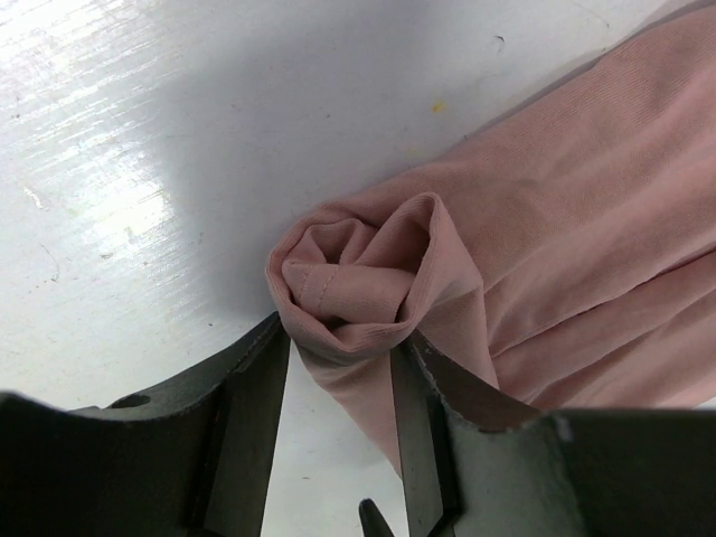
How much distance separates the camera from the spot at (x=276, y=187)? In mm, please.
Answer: 122 millimetres.
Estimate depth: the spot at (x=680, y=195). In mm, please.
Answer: 157 millimetres.
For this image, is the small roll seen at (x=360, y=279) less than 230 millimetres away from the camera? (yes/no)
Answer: Yes.
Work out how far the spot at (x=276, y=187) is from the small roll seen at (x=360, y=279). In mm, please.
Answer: 35 millimetres.
